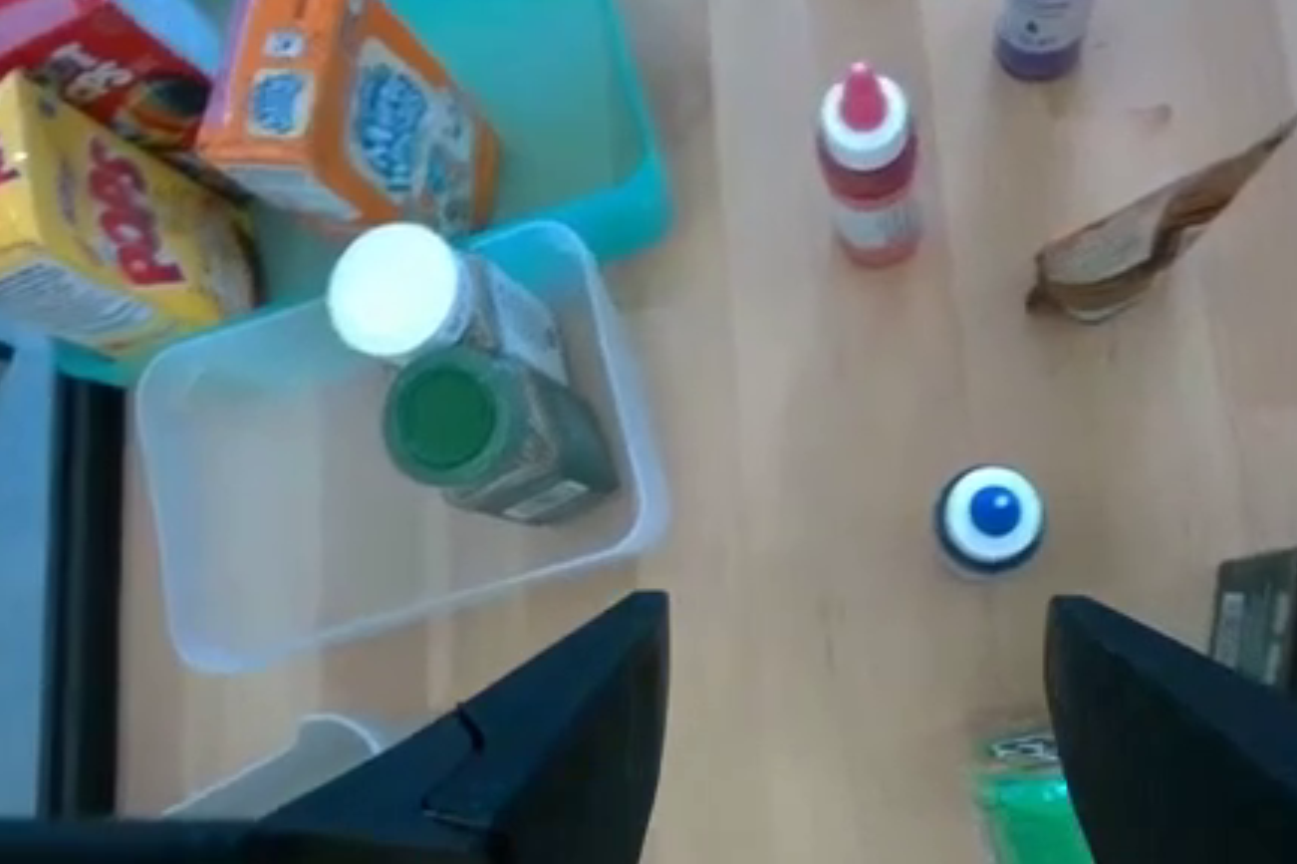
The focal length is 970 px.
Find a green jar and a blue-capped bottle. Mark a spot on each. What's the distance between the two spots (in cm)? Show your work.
Green jar: at (494, 437), depth: about 30.0 cm
Blue-capped bottle: at (990, 518), depth: about 28.1 cm
Difference in the image plane: about 15.1 cm
Depth difference = 30.0 - 28.1 = 1.9 cm
Total distance = sqrt(difference in the image plane^2 + depth difference^2) = sqrt(15.1^2 + 1.9^2) = 15.2 cm
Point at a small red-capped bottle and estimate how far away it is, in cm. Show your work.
Position in the image: (865, 133)
Edge pixels: (823, 166), (916, 162)
Span in the image = sqrt((916 - 823)^2 + (166 - 162)^2) = 93 px
Actual span: about 3.1 cm
Distance from the camera = focal length * actual span / span in the image = 970 * 3.1 / 93 = 32.3 cm
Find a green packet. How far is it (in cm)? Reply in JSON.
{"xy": [1032, 835], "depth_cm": 24.5}
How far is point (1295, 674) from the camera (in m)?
0.28
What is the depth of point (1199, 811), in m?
0.07
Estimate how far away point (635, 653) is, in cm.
8.8
